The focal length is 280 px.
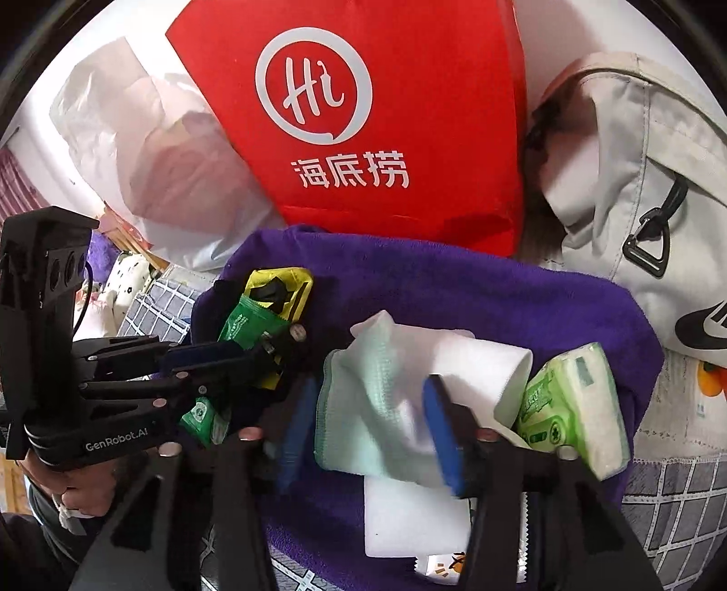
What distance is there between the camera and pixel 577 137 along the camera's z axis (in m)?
0.116

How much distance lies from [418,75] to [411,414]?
0.157m

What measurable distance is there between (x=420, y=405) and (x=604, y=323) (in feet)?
0.417

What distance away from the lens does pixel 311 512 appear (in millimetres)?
139

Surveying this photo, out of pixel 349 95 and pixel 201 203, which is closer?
pixel 349 95

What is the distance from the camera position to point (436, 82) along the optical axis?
99 millimetres

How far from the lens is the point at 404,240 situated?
0.196 meters

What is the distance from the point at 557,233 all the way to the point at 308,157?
0.213 m

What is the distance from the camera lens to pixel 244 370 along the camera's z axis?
0.155 m

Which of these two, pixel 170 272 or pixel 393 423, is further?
pixel 170 272

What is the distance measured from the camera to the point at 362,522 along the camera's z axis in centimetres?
12.9

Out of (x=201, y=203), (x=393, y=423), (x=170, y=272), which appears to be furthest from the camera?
(x=170, y=272)

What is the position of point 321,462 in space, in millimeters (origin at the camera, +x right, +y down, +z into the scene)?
(-25, 80, 129)

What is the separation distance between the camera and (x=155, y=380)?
0.349 feet

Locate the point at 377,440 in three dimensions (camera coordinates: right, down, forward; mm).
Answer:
(4, 58, 115)

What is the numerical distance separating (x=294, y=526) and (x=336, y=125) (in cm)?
25.2

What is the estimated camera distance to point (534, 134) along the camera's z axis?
153 mm

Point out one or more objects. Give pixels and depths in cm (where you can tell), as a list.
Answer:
- grey backpack (636, 182)
- purple towel (455, 291): 19.3 cm
- soft green tissue pack (573, 400): 7.6 cm
- smooth white foam-like block (477, 359): 11.2 cm
- pale green sock (364, 409): 12.2 cm
